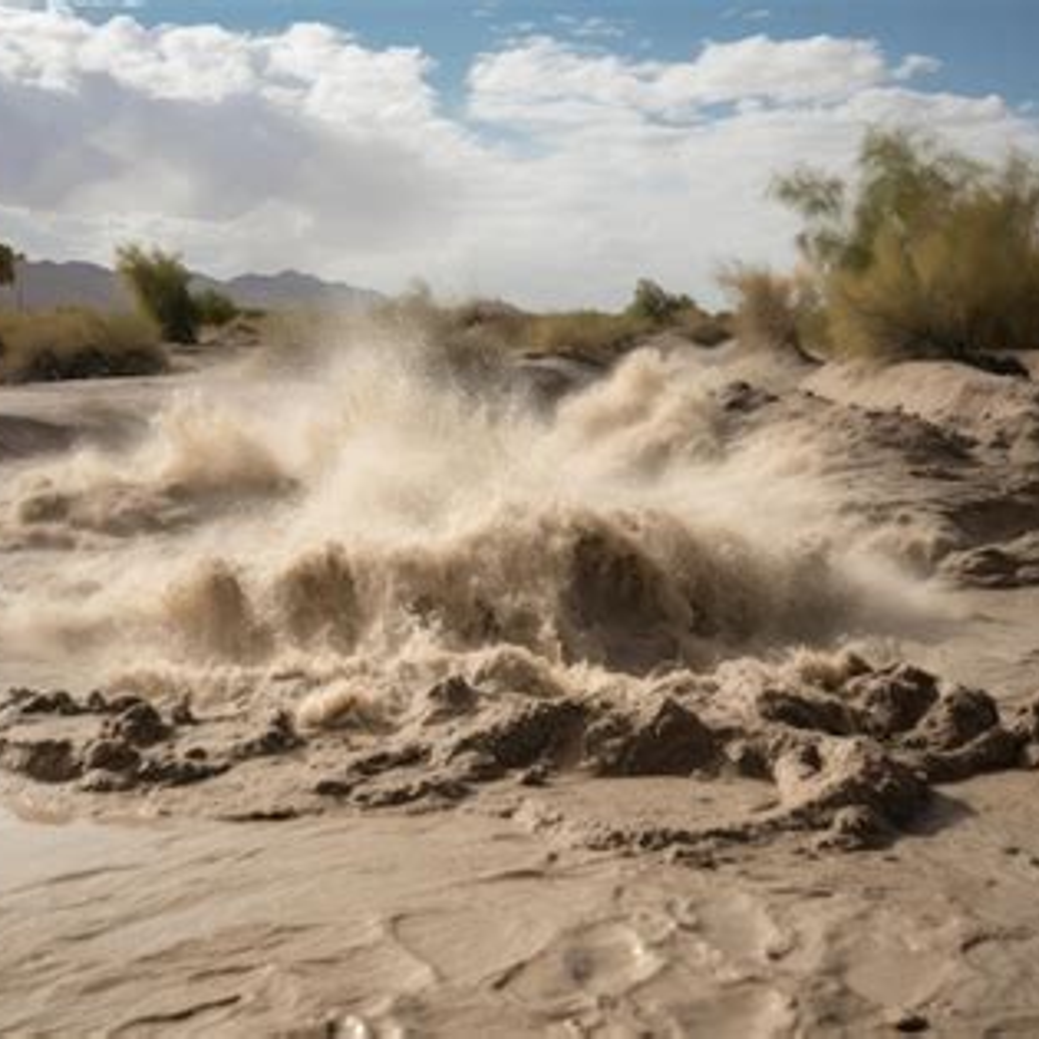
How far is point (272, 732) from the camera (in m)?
6.496
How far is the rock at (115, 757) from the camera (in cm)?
632.2
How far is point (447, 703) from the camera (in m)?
6.809
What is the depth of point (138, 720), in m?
6.621
